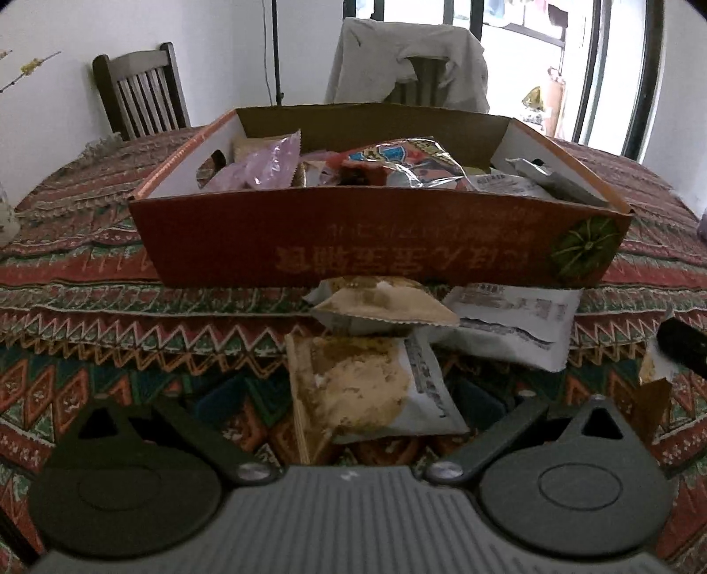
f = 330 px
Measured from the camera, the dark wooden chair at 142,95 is 67.8 cm away.
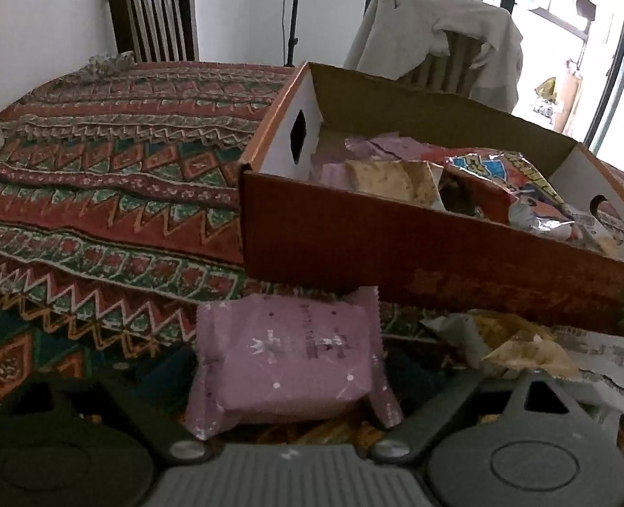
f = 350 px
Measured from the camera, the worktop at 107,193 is 23.3 cm away.
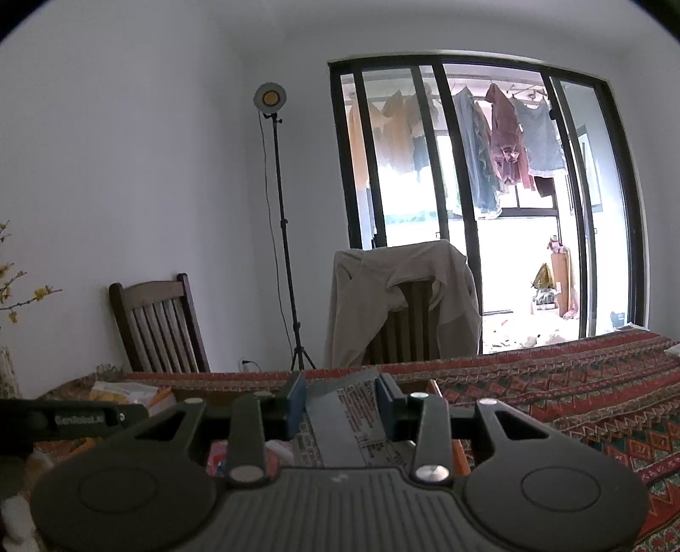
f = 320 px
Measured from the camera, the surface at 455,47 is 152.0 cm away.
